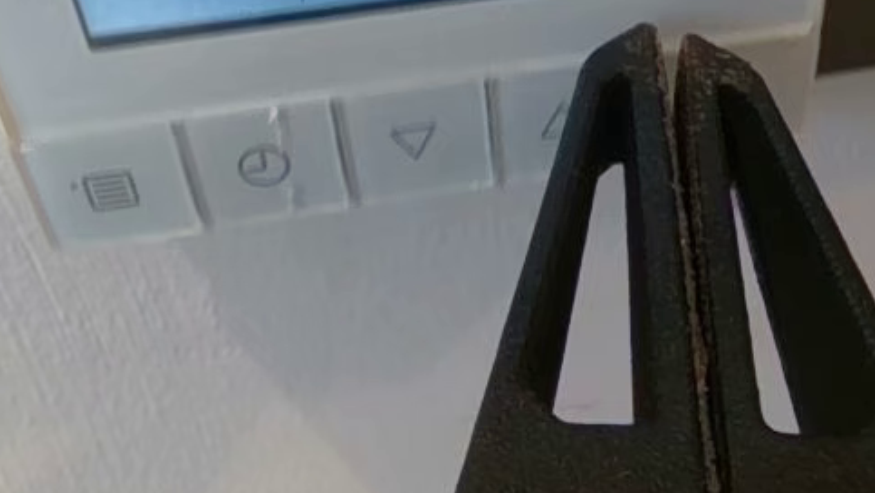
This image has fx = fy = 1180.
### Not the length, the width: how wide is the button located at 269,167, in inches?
Roughly 0.6 in

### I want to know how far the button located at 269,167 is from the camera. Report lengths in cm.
Roughly 12.8 cm

